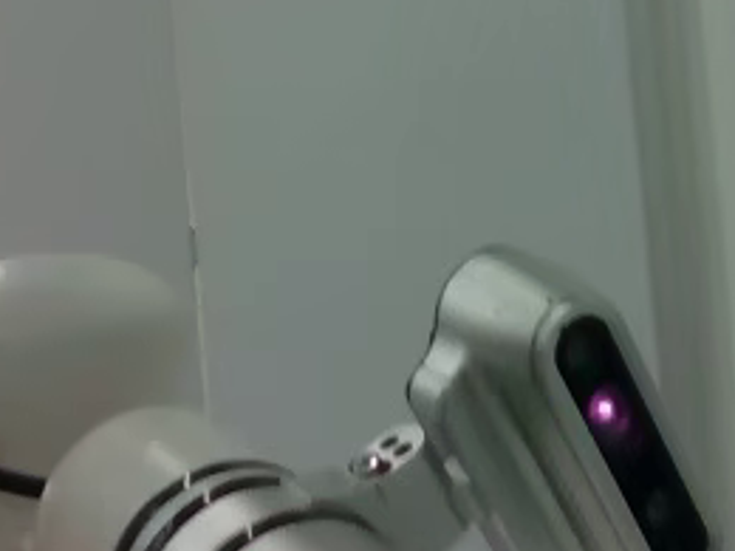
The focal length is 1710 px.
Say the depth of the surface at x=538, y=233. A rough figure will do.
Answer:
approximately 141 cm
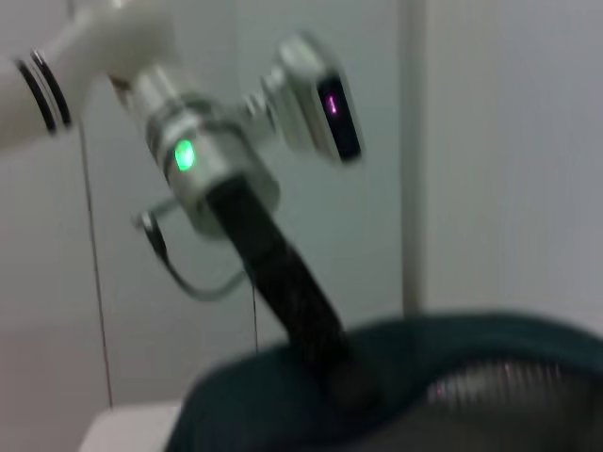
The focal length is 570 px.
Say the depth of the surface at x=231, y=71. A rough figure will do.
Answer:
approximately 136 cm
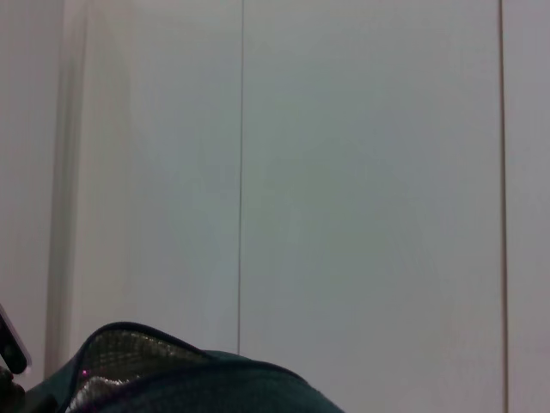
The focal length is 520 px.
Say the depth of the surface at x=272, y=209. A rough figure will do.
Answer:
approximately 61 cm
